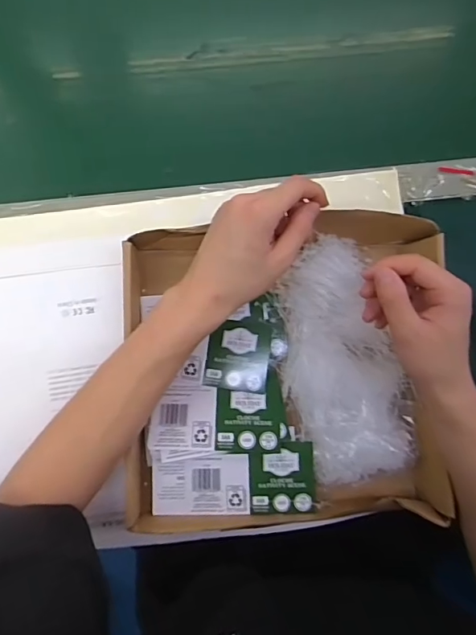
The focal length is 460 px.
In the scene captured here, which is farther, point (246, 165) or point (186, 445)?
point (246, 165)

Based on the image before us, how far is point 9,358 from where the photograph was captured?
48.0 cm

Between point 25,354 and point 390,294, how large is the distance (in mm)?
364

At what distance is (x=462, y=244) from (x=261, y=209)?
12.75 inches

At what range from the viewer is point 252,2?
1.889ft

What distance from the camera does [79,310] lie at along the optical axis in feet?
1.592

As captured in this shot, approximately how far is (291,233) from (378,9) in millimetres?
328

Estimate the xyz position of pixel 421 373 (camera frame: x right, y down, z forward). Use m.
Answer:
(0.150, 0.046, 0.378)

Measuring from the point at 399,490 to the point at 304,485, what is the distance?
0.350 feet

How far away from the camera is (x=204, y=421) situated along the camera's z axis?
454 millimetres

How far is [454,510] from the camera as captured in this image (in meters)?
0.425

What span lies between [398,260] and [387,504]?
0.231m

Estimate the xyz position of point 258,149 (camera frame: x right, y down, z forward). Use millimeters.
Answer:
(35, -287, 790)

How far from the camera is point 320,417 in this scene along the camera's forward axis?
0.454m

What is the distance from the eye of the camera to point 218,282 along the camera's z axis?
0.376 m

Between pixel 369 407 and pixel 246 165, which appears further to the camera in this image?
pixel 246 165

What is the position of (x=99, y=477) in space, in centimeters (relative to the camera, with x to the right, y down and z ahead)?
(-11.8, 13.6, 39.4)

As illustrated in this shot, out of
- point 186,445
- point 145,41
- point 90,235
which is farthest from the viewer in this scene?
point 145,41

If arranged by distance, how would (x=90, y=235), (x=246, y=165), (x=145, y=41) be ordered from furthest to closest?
(x=246, y=165) > (x=145, y=41) > (x=90, y=235)

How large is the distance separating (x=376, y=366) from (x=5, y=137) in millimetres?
784

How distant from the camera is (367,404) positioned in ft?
1.472

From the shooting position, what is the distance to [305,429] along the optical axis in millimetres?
460
